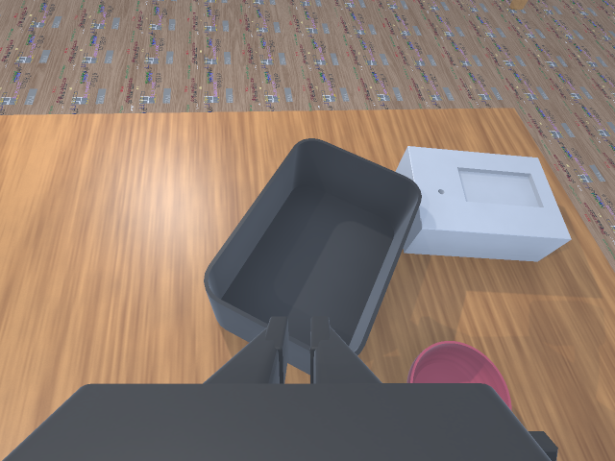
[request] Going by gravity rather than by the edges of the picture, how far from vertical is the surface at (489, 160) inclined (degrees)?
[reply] 90
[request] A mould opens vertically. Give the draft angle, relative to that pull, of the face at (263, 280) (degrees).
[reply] 90
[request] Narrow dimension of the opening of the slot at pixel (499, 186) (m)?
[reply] 0.039
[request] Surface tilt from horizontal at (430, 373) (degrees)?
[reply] 0
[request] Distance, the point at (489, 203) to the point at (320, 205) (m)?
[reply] 0.152
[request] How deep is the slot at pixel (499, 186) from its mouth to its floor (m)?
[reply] 0.005
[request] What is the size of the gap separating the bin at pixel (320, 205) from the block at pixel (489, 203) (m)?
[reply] 0.005
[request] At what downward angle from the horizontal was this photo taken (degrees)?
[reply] 59
